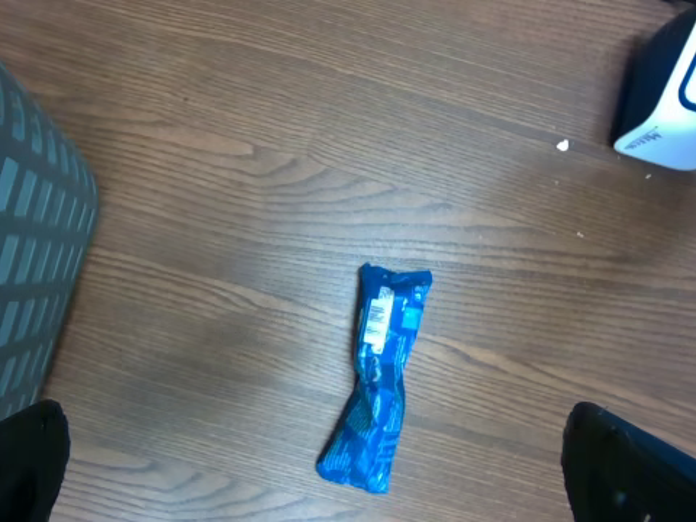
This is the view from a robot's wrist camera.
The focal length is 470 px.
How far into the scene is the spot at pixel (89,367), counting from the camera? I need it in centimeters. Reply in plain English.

Along the camera's viewing axis, the spot at pixel (89,367) is 37.9 cm out.

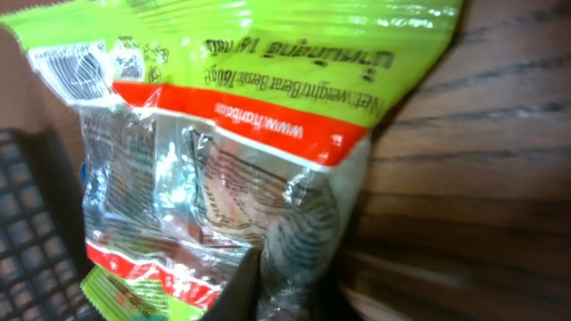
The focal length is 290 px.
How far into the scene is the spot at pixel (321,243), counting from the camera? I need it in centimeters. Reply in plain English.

Along the camera's viewing axis, the spot at pixel (321,243) is 7.5 cm out.

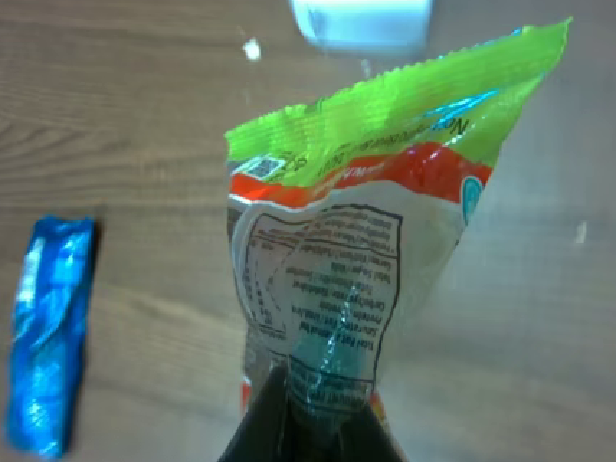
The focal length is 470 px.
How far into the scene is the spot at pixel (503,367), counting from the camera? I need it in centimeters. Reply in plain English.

Along the camera's viewing axis, the spot at pixel (503,367) is 31.7 cm out.

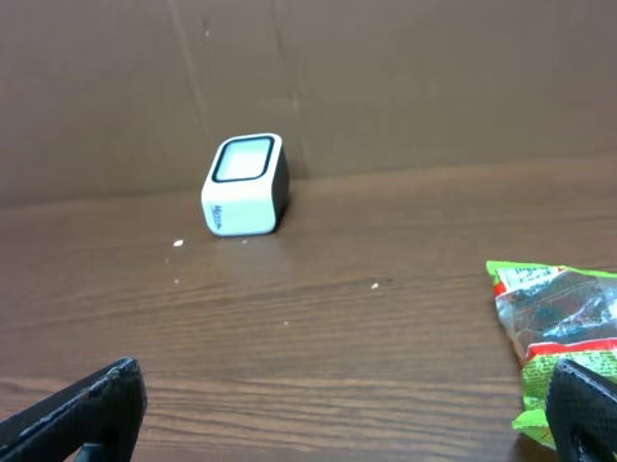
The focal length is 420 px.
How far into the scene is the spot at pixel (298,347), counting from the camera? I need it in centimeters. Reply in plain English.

Along the camera's viewing axis, the spot at pixel (298,347) is 33.7 cm out.

